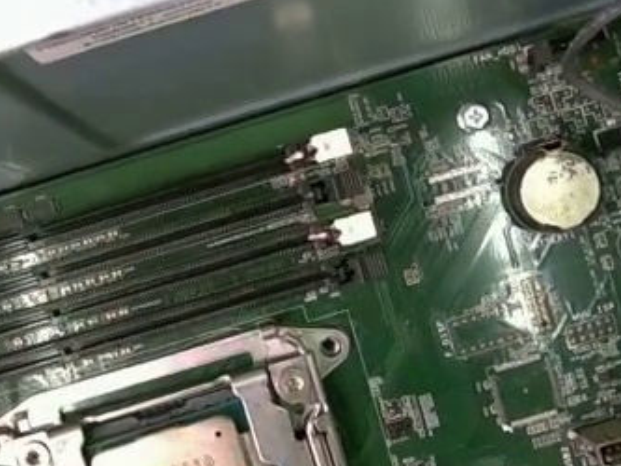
Give the depth of the spot at column 547, row 198 relative to the camera. [m] Answer in a sentence. Looking through the camera, the spot at column 547, row 198 is about 0.196 m away.
Give the depth of the spot at column 150, row 191 relative to the camera. [m] Answer in a sentence. Looking through the camera, the spot at column 150, row 191 is about 0.189 m away.
Give the depth of the spot at column 405, row 81 relative to the camera. [m] Answer in a sentence. Looking through the camera, the spot at column 405, row 81 is about 0.198 m away.
Give the depth of the spot at column 495, row 17 relative to the camera. [m] Answer in a sentence. Looking through the camera, the spot at column 495, row 17 is about 0.170 m away.
Give the depth of the spot at column 99, row 306 relative to the camera. [m] Answer in a sentence. Looking through the camera, the spot at column 99, row 306 is about 0.187 m away.
